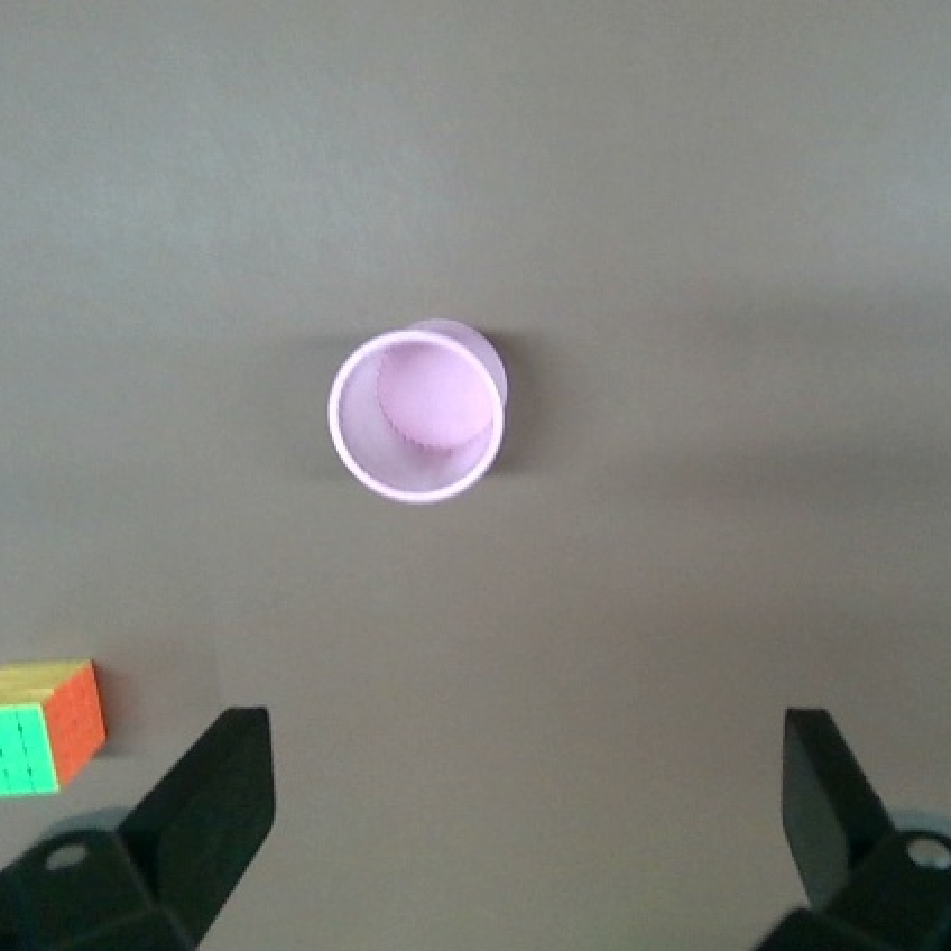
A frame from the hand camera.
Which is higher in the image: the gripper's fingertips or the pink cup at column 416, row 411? the pink cup at column 416, row 411
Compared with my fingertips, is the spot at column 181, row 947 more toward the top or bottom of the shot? bottom
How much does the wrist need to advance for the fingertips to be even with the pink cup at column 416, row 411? 381 mm
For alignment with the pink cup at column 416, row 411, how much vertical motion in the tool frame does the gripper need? up: 44 mm
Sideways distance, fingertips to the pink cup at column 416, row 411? left: 94 mm
